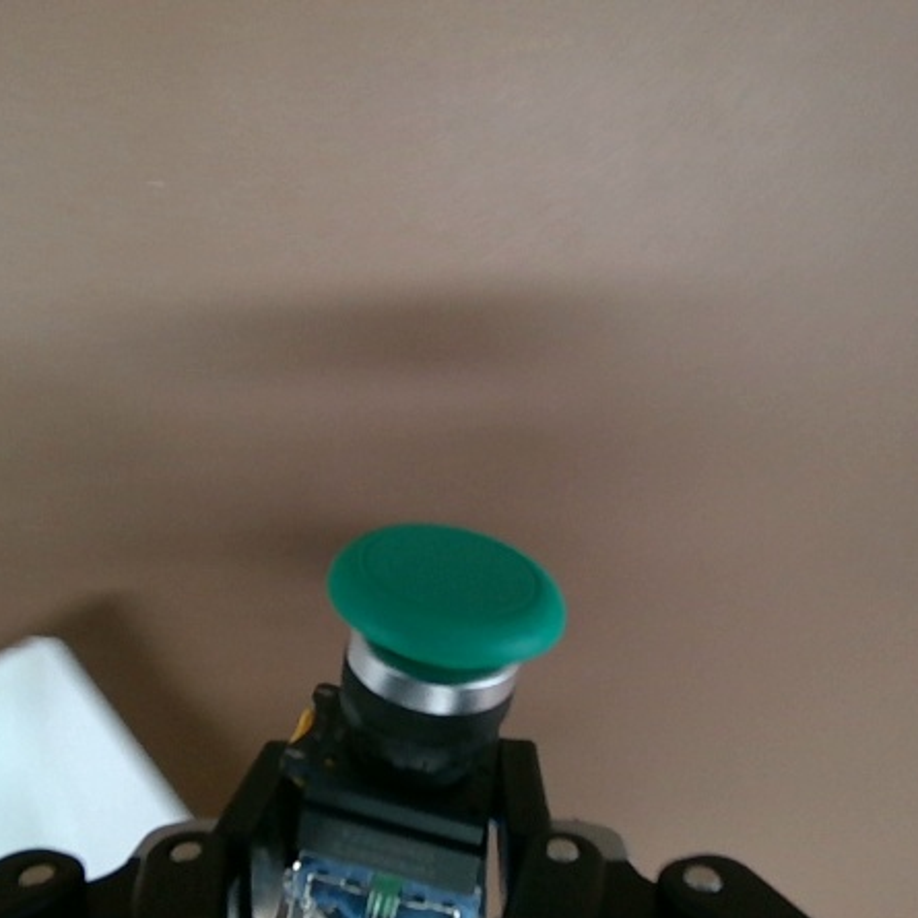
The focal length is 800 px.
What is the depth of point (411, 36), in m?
0.292
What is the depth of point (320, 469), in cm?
34.8
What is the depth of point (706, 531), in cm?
34.4
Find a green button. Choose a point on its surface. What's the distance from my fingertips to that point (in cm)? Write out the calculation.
Where the fingertips would meet: pixel (402, 789), depth ≈ 16.4 cm
Green button: pixel (446, 599), depth ≈ 13.4 cm
Ahead = object depth - fingertip depth = 13.4 - 16.4 = -3.0 cm
Right of the fingertips ≈ 0.9 cm
Down from the fingertips ≈ -4.3 cm
Total distance = sqrt(ahead^2 + right^2 + down^2) = sqrt((-3.0)^2 + 0.9^2 + (-4.3)^2) = 5.3 cm
